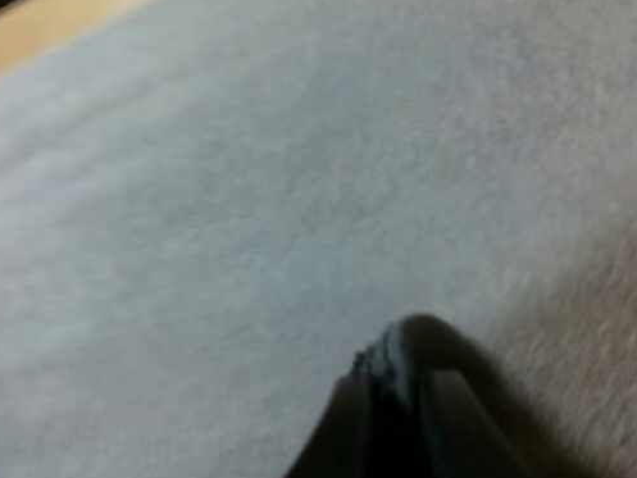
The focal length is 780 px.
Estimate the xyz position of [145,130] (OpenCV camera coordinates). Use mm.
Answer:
(-122, -77, 566)

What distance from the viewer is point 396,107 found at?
45.0 centimetres

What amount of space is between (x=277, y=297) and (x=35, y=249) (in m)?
0.235

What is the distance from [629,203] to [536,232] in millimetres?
46

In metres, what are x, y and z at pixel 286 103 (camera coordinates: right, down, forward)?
(-0.020, -0.086, 0.497)

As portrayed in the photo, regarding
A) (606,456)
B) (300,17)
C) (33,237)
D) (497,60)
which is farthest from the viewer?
(33,237)

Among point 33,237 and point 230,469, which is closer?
point 230,469

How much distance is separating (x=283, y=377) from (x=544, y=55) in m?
0.230

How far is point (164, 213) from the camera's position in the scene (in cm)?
53.8

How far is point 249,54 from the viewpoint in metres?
0.524

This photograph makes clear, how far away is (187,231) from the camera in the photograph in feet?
1.715

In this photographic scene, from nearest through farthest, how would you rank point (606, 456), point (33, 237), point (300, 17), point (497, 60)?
1. point (606, 456)
2. point (497, 60)
3. point (300, 17)
4. point (33, 237)

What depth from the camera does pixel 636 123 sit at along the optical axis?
37.1 centimetres

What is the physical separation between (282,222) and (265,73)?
0.103 metres

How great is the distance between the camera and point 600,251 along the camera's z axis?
36.8 cm

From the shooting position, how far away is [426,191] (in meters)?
0.428

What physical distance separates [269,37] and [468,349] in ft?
0.817

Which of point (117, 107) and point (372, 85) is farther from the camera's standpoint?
point (117, 107)

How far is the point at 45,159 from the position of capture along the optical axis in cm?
62.1

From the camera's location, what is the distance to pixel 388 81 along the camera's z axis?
45.7 cm

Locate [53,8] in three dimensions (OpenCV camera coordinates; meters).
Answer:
(-0.209, -0.183, 0.640)

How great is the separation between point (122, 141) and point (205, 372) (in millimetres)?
190

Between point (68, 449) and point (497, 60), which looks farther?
point (68, 449)
